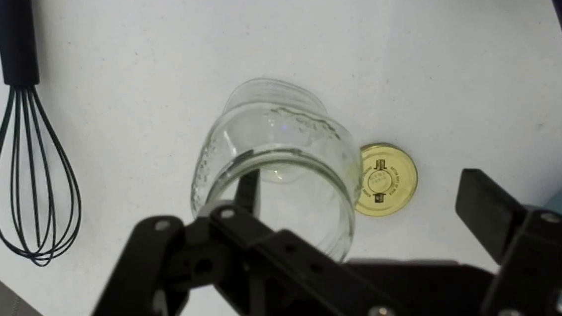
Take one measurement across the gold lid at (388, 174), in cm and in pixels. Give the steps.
True size ≈ 6.4 cm
Opposite edges: (384, 215), (391, 144)
Size in the image = sqrt((391 - 384)^2 + (215 - 144)^2) = 71 px
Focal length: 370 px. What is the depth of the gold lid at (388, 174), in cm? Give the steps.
Depth = focal length * true size / size in the image = 370 * 6.4 / 71 = 33.4 cm
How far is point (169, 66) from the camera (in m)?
0.288
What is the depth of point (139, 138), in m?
0.302
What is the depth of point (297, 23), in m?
0.286
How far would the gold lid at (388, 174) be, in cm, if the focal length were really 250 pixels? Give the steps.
Depth = focal length * true size / size in the image = 250 * 6.4 / 71 = 22.5 cm
